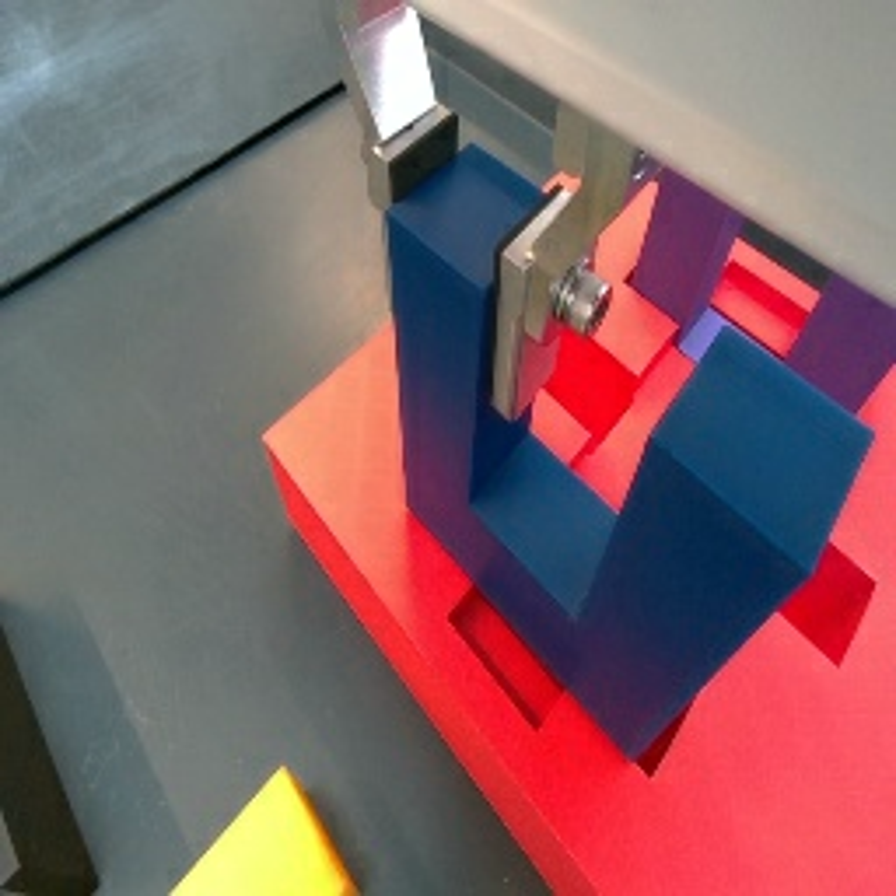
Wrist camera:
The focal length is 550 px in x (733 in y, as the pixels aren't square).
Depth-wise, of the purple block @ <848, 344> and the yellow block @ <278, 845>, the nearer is the yellow block.
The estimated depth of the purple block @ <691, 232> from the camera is 227 millimeters.
